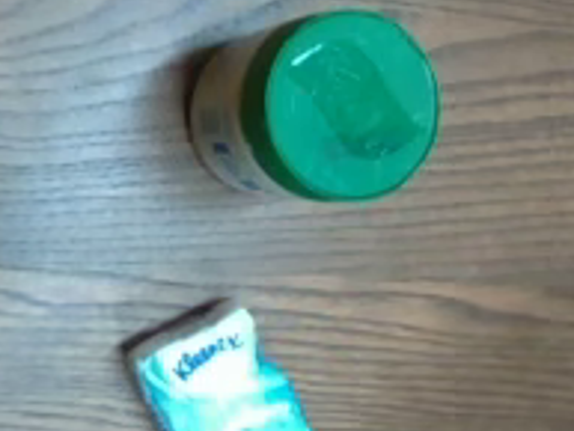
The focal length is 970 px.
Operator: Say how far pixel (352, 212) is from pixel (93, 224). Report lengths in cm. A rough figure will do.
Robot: Best guess: 11 cm.
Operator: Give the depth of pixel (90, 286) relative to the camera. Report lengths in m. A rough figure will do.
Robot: About 0.38 m from the camera.
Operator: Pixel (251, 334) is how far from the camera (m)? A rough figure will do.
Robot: Pixel (251, 334) sits about 0.38 m away.
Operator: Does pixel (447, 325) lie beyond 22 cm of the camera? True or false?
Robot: true
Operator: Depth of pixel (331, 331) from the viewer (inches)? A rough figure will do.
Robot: Around 17 in.
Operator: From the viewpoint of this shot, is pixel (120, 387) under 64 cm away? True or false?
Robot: true
